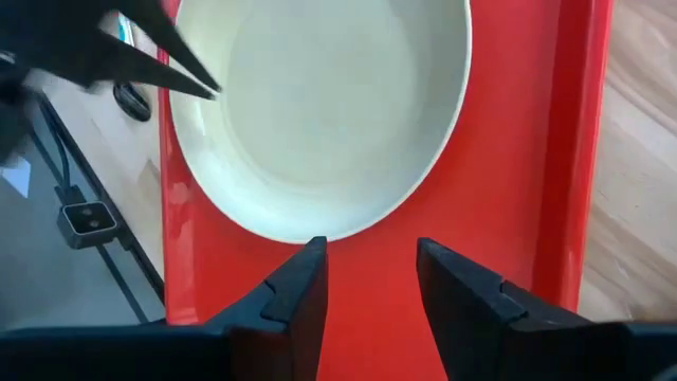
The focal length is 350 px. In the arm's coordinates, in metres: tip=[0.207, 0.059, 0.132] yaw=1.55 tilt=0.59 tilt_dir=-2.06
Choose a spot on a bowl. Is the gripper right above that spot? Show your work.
Bowl: at (313, 144)
Where the gripper would land: (469, 200)
Error right in the image ≈ -0.120 m
Error up in the image ≈ 0.039 m
Image right, in the arm's axes = (cos(yaw), sin(yaw)) = (cos(1.55), sin(1.55)) = (0.021, 1.000)
Image up, in the arm's axes = (-sin(yaw), cos(yaw)) = (-1.000, 0.021)
Move = error right × image right + error up × image up = -0.120 × (0.021, 1.000) + 0.039 × (-1.000, 0.021) = (-0.042, -0.119) m
New position = tip + move = (0.207, 0.059) + (-0.042, -0.119) = (0.165, -0.060) m
Length of the move = √((-0.042)² + (-0.119)²) = 0.126 m
Lined up (within 0.02 m)? 0.126 ≥ 0.02, so no
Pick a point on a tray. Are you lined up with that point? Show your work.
Tray: at (499, 202)
Where the gripper would land: (469, 200)
Error right in the image ≈ 0.018 m
Error up in the image ≈ -0.001 m
Image right, in the arm's axes = (cos(yaw), sin(yaw)) = (cos(1.55), sin(1.55)) = (0.021, 1.000)
Image up, in the arm's axes = (-sin(yaw), cos(yaw)) = (-1.000, 0.021)
Move = error right × image right + error up × image up = 0.018 × (0.021, 1.000) + (-0.001) × (-1.000, 0.021) = (0.001, 0.018) m
New position = tip + move = (0.207, 0.059) + (0.001, 0.018) = (0.208, 0.077) m
Length of the move = √(0.001² + 0.018²) = 0.018 m
Lined up (within 0.02 m)? 0.018 < 0.02, so yes
